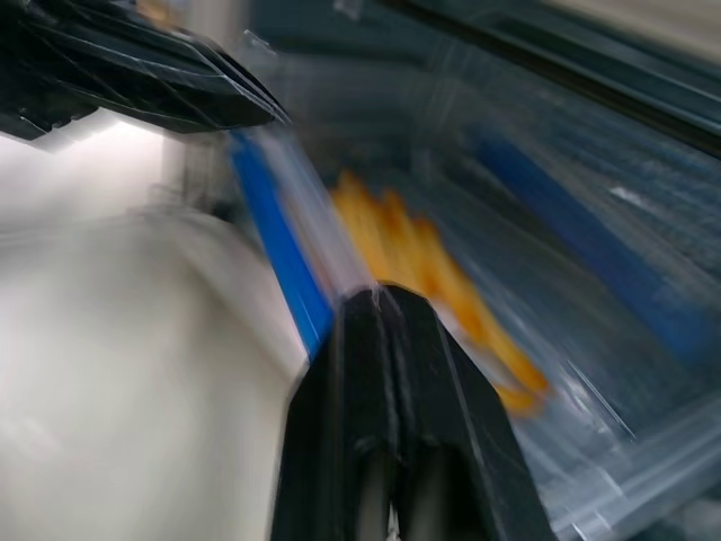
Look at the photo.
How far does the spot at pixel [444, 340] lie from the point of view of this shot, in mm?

74 mm or so.

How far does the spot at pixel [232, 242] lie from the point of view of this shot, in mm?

229 mm or so.

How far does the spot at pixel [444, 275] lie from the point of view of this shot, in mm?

221 mm or so.

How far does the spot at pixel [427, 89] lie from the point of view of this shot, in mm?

329 mm or so.

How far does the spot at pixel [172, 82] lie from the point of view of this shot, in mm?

118 mm or so.

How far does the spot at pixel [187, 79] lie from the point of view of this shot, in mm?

119 mm or so.

